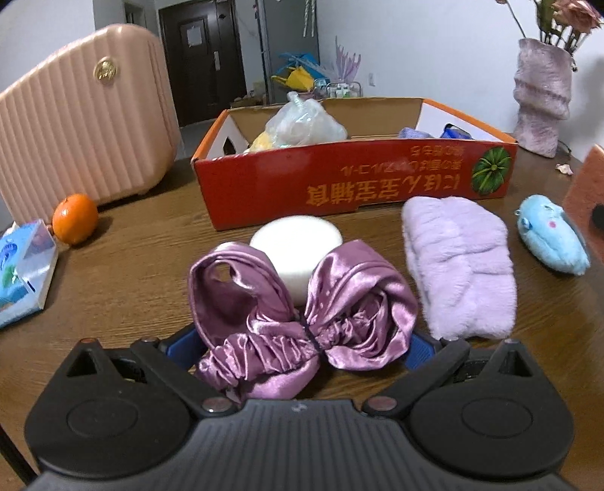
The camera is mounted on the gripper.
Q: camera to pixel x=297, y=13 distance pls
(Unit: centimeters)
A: 203.1 cm
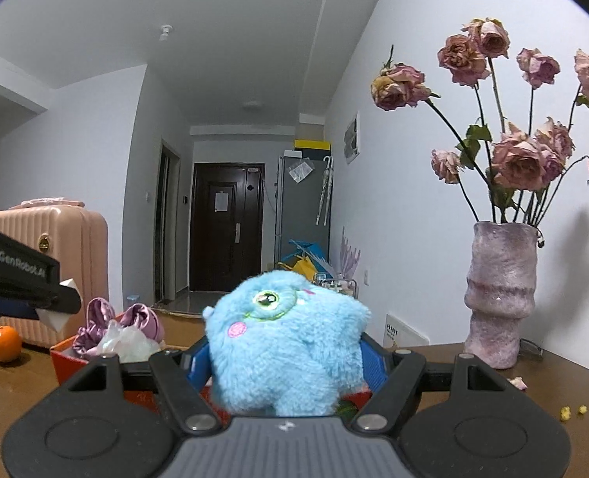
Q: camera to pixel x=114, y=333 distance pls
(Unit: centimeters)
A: 22.6 cm
